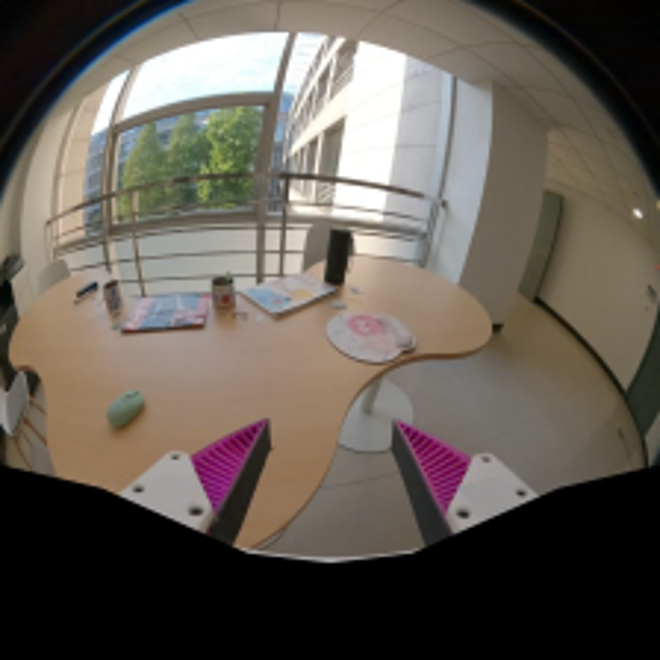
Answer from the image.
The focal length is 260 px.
**Depth reading at the small dark cup at (222,290)? Use a full sentence.**
Along the camera's viewing axis, the small dark cup at (222,290) is 0.69m out.

**Does the camera see the light wooden table at (222,369) from a shorter distance than the mouse at (128,411)?**
no

**Please estimate how far pixel (251,119) lies from the small dark cup at (222,290). Use a full sentence.**
The actual distance between pixel (251,119) and the small dark cup at (222,290) is close to 1.61m.

**Is pixel (192,243) more remote from the camera than pixel (251,119)?**
yes

**How far back from the lens is the metal railing at (266,213)? Use a full sentence.**
In this image, the depth of the metal railing at (266,213) is roughly 1.83m.

**Please determine whether pixel (505,431) is closer to the camera than pixel (302,134).**
yes

**How far is pixel (328,299) from me, looking through this camera? Use a full sentence.**
From the viewpoint of this photo, pixel (328,299) is 0.87m away.

**From the camera's point of view, is pixel (337,360) or pixel (411,405) farther away? Use a full sentence.**
Of the two, pixel (411,405) and pixel (337,360), the farther is pixel (411,405).

